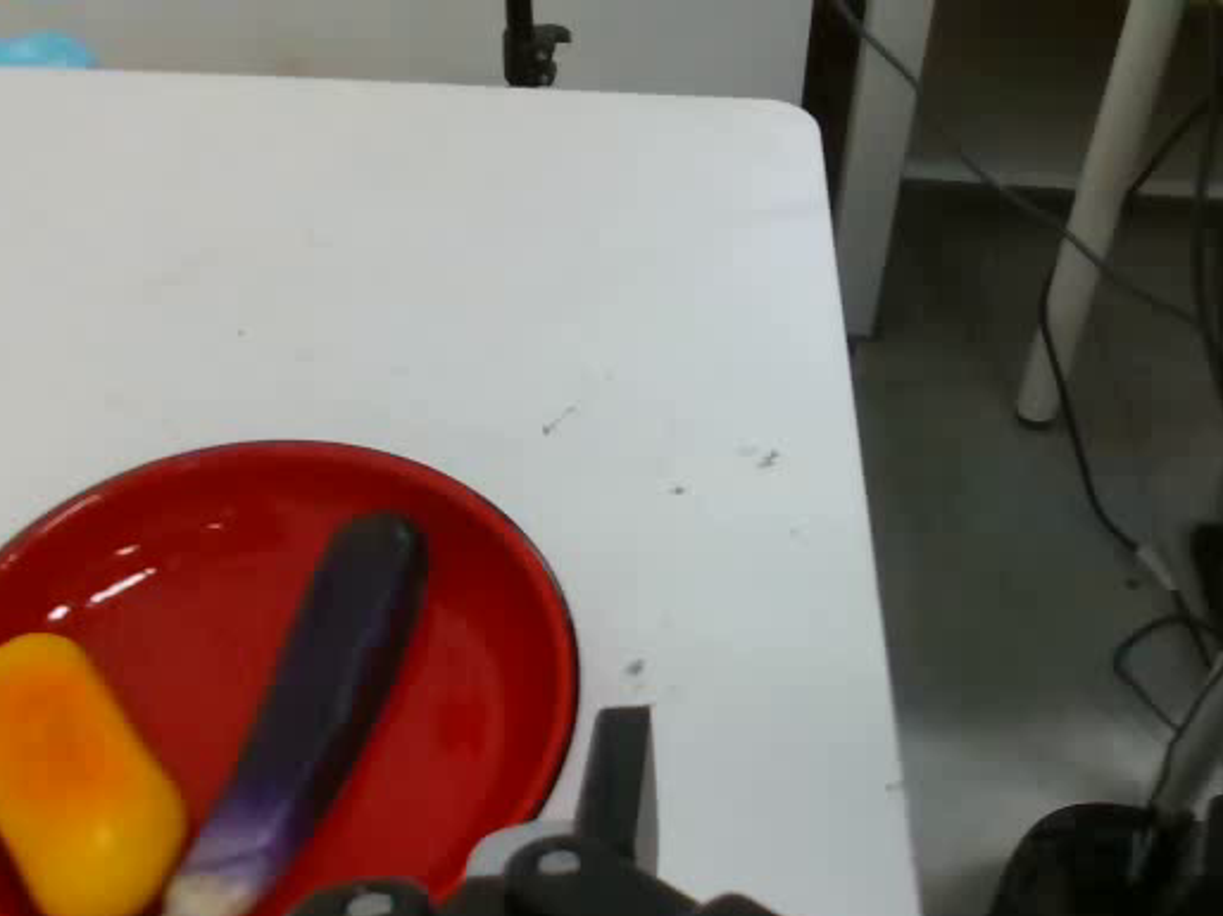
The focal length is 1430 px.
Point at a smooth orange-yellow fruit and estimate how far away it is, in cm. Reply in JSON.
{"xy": [91, 819], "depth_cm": 48.3}
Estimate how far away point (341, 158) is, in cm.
76.9
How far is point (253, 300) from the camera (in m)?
0.695
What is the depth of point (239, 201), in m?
0.740
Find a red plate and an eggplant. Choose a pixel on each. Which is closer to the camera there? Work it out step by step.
Red plate: pixel (174, 569), depth ≈ 58.7 cm
Eggplant: pixel (339, 660), depth ≈ 53.1 cm
Depths: 53.1 < 58.7
Closer: eggplant
